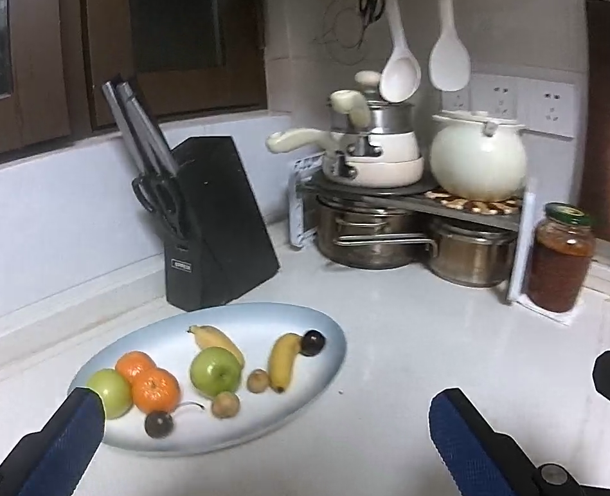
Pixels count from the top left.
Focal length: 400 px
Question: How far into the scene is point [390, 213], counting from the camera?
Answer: 61.3 centimeters

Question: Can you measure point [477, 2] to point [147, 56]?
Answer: 57.2 centimeters

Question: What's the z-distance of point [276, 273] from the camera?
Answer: 64.8 centimeters

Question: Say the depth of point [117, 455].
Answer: 29.3 centimeters

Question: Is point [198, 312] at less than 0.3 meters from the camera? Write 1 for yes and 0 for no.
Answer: 0

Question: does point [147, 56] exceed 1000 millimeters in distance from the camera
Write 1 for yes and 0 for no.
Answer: 0

